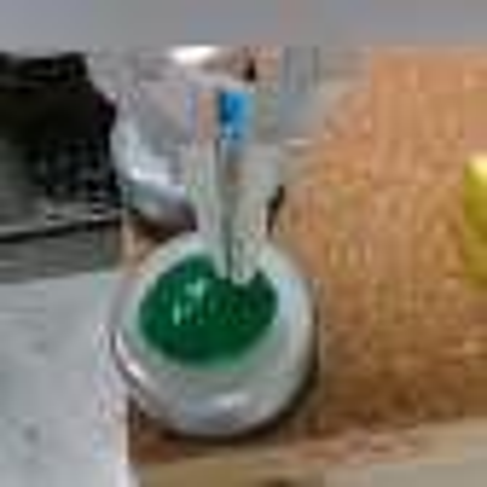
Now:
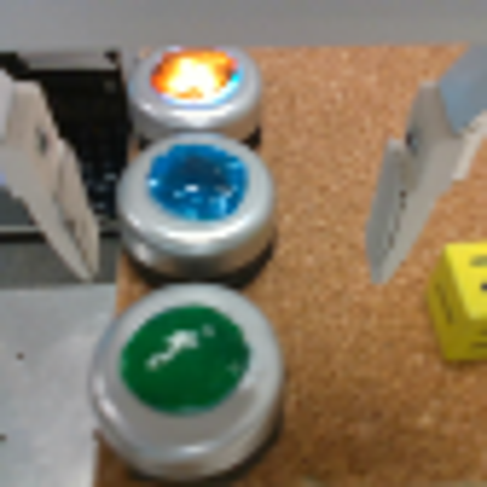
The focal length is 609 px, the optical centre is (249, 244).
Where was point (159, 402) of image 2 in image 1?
[186, 356]
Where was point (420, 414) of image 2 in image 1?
[462, 342]
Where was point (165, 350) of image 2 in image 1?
[186, 300]
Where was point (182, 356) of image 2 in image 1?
[205, 304]
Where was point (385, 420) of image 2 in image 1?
[426, 352]
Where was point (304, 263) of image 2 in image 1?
[318, 202]
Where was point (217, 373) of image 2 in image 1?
[245, 318]
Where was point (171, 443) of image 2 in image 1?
[204, 397]
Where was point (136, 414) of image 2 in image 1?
[163, 372]
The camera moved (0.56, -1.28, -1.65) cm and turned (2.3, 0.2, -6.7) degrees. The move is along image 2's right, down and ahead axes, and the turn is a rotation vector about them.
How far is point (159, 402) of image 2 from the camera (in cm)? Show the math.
In image 1: (186, 356)
Lens distortion: small
Without the rotation = (186, 356) rotated by (-2.3, -0.2, 6.7) degrees = (169, 373)
Disparity in y = 373 − 402 = -29 px
Pixels from centre = 373 − 244 = 129 px
Depth = (focal length × move down − pixels from centre × move ahead) ÷ disparity = (609 × (-1.28) − 129 × (-1.65)) ÷ (-29) = (-779.52 − (-212.85)) ÷ (-29) = -566.67 ÷ (-29) = 19.5 cm
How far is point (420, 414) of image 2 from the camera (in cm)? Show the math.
In image 1: (462, 342)
Lens distortion: small
Without the rotation = (462, 342) rotated by (-2.3, -0.2, 6.7) degrees = (447, 391)
Disparity in x = 447 − 420 = 27 px
Pixels from centre = 447 − 249 = 198 px
Depth = (focal length × move right − pixels from centre × move ahead) ÷ disparity = (609 × 0.56 − 198 × (-1.65)) ÷ 27 = (341.04 − (-326.7)) ÷ 27 = 667.74 ÷ 27 = 24.7 cm
